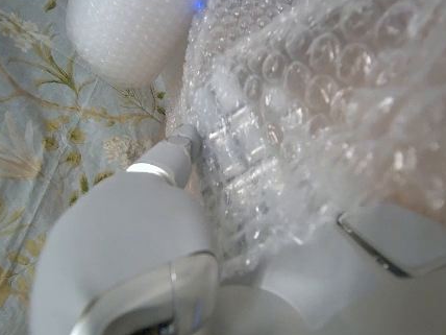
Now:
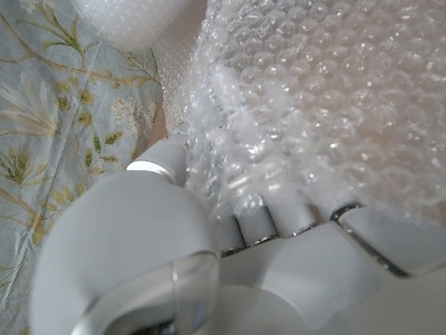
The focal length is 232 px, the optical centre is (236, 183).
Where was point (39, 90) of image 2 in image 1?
[24, 129]
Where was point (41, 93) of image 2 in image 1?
[26, 133]
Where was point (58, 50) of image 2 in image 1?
[51, 88]
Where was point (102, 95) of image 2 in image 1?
[94, 134]
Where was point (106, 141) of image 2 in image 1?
[95, 182]
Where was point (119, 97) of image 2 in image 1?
[113, 135]
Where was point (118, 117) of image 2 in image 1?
[110, 156]
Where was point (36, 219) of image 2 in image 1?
[3, 276]
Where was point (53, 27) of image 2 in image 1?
[48, 66]
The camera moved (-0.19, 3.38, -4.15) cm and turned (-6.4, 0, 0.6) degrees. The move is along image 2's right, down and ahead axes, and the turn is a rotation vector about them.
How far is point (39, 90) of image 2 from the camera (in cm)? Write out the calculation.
In image 1: (24, 129)
Lens distortion: small, but non-square pixels can throw off triangulation
Estimated depth ≈ 44.0 cm
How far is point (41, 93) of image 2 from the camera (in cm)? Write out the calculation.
In image 1: (26, 133)
Lens distortion: small, but non-square pixels can throw off triangulation
Estimated depth ≈ 44.2 cm
